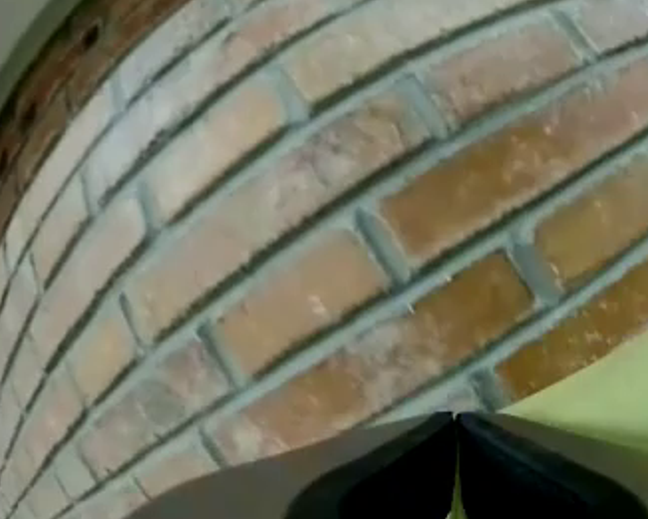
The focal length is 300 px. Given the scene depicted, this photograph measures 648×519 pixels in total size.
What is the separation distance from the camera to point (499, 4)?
0.447 feet

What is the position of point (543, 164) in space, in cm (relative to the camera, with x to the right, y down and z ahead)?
(11.5, -5.6, 12.9)

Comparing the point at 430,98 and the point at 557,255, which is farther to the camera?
the point at 430,98

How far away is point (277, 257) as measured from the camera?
17.9 cm

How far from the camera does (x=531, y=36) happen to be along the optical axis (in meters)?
0.130

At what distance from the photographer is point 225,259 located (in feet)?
0.624

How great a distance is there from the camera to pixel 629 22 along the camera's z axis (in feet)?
0.338

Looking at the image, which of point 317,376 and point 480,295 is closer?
point 480,295

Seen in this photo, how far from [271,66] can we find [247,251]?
0.116 metres

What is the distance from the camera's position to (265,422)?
185 millimetres

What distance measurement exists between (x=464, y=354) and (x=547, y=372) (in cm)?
5.2

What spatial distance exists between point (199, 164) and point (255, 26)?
100 mm

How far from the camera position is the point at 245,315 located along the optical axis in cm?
18.6

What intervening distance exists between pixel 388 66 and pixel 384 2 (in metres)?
0.052

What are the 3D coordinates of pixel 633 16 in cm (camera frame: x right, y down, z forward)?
(19.4, -18.6, 10.1)

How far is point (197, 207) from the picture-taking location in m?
0.198

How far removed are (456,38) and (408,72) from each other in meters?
0.038

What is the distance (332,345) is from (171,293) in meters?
0.113

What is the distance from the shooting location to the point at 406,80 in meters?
0.156

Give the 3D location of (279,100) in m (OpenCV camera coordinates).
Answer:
(-0.032, -0.095, 0.181)
